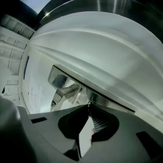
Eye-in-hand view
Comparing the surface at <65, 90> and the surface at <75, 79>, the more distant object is the surface at <75, 79>.
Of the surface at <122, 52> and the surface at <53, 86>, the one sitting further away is the surface at <53, 86>.
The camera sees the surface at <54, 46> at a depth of 13.2 centimeters.
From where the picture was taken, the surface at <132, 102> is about 6.5 centimeters away.
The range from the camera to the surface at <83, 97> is 12.9 centimeters.
